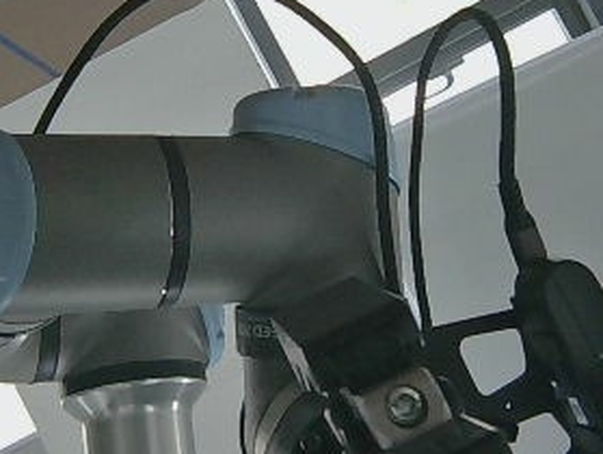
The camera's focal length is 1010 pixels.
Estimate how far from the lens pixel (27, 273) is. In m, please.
Looks like 0.404 m.
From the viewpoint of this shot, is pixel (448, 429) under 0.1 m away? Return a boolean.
False
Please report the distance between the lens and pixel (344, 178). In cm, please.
Somewhere near 47.6 cm.
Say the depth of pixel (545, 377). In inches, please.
About 14.8 in from the camera.
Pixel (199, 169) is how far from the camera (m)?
Maybe 0.441 m.
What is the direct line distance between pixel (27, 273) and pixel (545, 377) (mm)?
About 206 mm.
